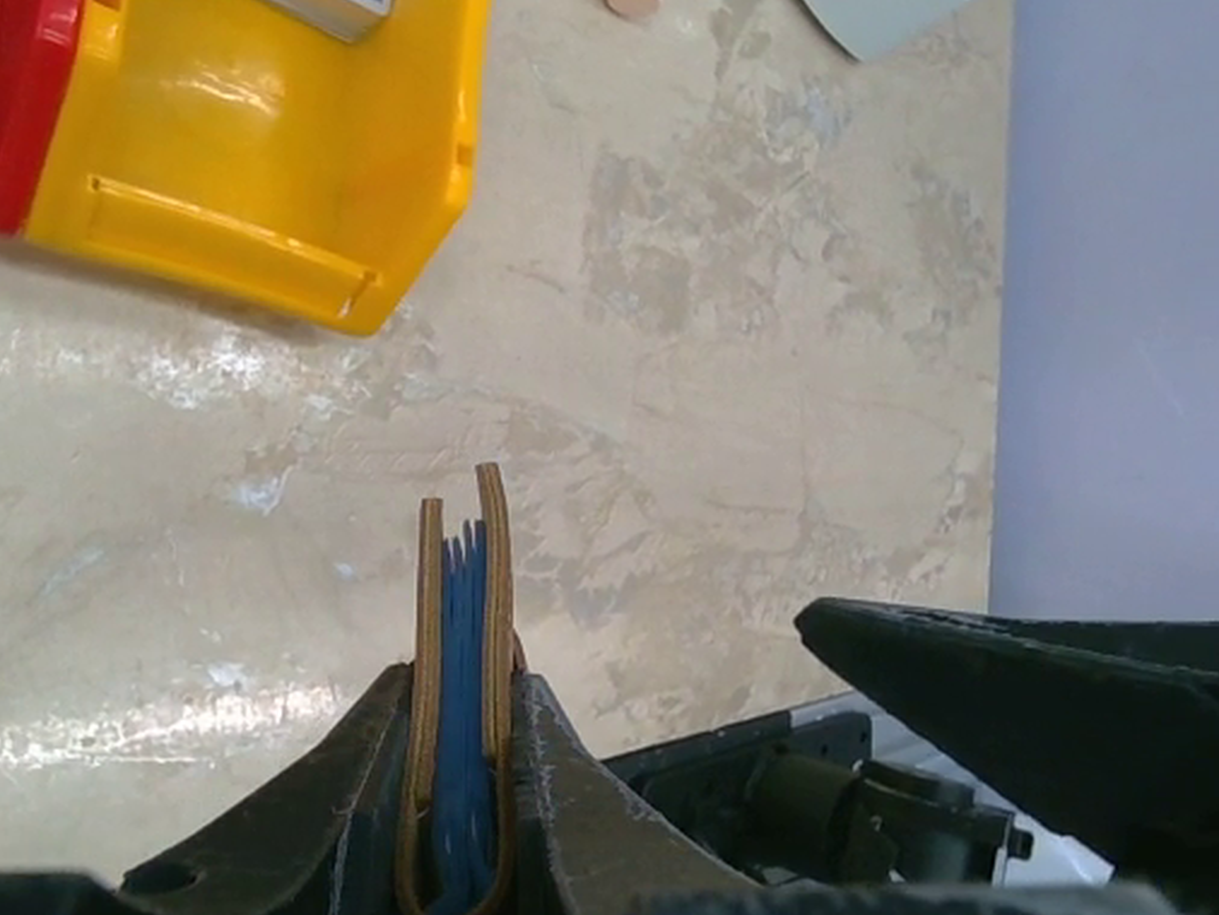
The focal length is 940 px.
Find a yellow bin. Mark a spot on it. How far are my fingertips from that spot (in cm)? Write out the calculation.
Where the fingertips would meet: pixel (464, 690), depth ≈ 14.8 cm
Yellow bin: pixel (246, 155), depth ≈ 33.8 cm
Forward = object depth - fingertip depth = 33.8 - 14.8 = 19.0 cm
Right of the fingertips ≈ -8.9 cm
Down from the fingertips ≈ -16.2 cm
Straight-line distance = sqrt(forward^2 + right^2 + down^2) = sqrt(19.0^2 + (-8.9)^2 + (-16.2)^2) = 26.5 cm
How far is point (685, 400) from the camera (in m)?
0.49
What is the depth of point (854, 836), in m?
0.45
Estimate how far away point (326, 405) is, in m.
0.37
